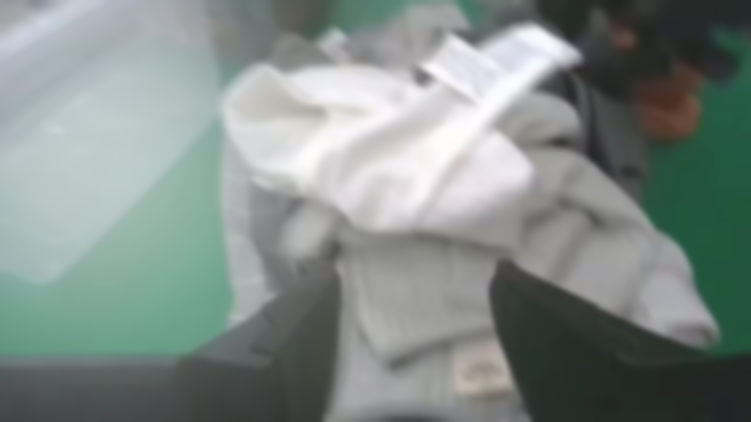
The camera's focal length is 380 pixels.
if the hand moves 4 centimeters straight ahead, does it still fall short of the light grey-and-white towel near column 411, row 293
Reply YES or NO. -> YES.
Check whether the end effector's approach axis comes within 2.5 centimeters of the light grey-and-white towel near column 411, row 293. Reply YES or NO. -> NO.
